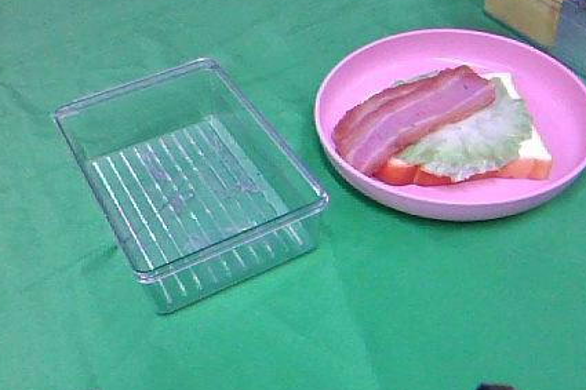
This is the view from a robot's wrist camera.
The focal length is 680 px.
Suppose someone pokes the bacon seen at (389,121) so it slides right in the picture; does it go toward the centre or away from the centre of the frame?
Away from the centre.
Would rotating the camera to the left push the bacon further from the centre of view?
Yes.
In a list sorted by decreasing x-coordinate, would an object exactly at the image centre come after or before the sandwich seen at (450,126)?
After.
